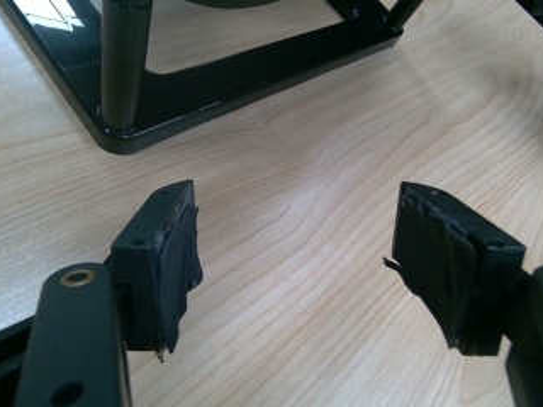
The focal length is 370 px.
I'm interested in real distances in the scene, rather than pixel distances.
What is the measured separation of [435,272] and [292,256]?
0.344 feet

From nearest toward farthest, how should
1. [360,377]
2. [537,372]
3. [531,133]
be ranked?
1. [537,372]
2. [360,377]
3. [531,133]

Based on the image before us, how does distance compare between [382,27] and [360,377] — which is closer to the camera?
[360,377]

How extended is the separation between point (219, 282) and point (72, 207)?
2.80 inches

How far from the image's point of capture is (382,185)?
234mm

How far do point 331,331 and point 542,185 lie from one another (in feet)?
0.80

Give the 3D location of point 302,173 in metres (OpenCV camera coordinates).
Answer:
(0.018, -0.017, 0.213)

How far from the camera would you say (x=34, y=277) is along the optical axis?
13.7 centimetres

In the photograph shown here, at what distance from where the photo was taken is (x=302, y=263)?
18.6 cm

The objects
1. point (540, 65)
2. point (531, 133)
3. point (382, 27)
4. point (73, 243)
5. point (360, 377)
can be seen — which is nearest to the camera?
point (73, 243)

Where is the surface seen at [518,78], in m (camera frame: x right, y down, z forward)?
(0.252, -0.127, 0.382)

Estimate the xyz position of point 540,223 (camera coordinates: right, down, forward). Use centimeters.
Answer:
(20.2, 1.5, 28.1)

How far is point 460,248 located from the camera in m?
0.07

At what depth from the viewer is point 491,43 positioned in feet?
1.31

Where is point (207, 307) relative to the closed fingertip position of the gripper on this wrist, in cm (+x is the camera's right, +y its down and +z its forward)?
(-3.4, 4.3, 4.6)

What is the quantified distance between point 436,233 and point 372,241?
0.423 ft

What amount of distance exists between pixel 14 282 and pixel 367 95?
0.24m

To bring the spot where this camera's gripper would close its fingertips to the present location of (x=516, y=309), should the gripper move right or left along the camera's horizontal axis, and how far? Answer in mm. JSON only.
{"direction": "right", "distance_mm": 40}

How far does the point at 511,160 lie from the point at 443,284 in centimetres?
28.1

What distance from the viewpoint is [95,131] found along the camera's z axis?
0.547 ft

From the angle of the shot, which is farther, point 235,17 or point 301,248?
point 235,17

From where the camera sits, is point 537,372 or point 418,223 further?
point 418,223

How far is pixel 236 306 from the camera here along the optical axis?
16.3 cm

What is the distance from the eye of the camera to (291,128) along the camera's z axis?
226 mm

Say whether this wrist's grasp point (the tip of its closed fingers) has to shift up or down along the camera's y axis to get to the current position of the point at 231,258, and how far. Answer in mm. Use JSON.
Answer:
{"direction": "down", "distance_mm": 24}

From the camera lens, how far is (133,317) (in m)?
0.07

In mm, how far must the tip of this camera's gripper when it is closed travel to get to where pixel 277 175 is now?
95
